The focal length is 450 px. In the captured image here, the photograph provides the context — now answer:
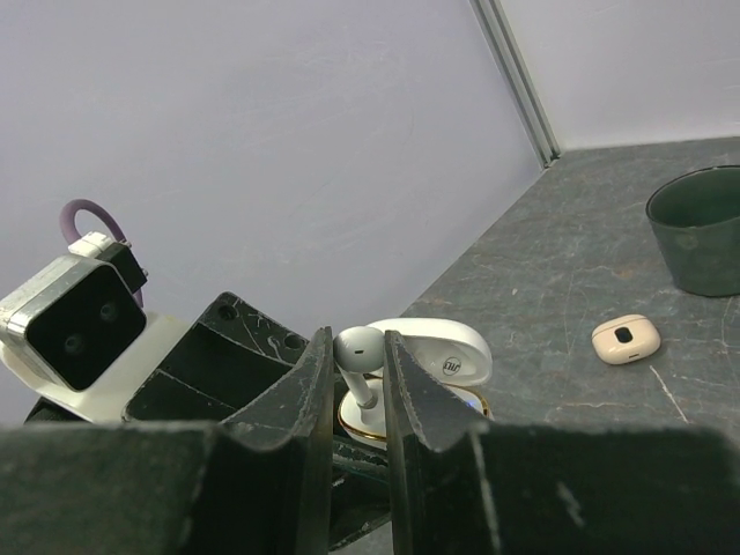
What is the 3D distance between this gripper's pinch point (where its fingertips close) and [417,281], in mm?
638

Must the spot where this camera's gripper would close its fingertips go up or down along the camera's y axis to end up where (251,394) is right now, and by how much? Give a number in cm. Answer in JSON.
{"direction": "down", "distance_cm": 2.9}

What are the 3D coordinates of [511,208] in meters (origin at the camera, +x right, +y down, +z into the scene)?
(0.237, -0.115, 0.744)

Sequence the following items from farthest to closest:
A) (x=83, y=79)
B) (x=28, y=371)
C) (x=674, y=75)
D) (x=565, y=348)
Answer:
(x=674, y=75) → (x=83, y=79) → (x=565, y=348) → (x=28, y=371)

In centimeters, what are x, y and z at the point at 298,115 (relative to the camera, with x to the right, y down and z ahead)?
(-9.8, -23.1, 63.8)

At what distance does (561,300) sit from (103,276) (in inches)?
18.55

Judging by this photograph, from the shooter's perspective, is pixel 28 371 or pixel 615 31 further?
pixel 615 31

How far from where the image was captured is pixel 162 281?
594 mm

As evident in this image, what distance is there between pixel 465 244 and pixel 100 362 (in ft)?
2.282

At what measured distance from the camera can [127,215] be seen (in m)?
0.561

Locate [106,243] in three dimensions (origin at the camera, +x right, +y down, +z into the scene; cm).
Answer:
(-11.7, -1.6, 20.2)

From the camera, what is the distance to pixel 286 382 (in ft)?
0.327

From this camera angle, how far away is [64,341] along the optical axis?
0.559 feet

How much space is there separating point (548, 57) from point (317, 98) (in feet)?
1.279

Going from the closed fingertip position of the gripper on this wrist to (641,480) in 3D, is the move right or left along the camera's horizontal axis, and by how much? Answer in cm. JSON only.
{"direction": "right", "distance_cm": 2.1}

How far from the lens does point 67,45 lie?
0.501 meters

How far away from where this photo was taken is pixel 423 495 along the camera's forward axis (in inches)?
2.04

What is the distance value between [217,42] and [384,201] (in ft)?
1.051

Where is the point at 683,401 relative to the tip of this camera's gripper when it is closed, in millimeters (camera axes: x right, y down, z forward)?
(253, 77, 207)

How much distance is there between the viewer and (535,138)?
0.833 meters

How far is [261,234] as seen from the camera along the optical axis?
644 mm

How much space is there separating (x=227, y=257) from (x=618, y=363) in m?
0.488

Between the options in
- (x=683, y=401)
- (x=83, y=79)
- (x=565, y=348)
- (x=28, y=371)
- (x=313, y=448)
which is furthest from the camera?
(x=83, y=79)

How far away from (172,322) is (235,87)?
47.5 cm

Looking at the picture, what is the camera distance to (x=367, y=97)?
680 mm

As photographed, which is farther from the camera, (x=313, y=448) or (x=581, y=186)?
(x=581, y=186)

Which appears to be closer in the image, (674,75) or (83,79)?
(83,79)
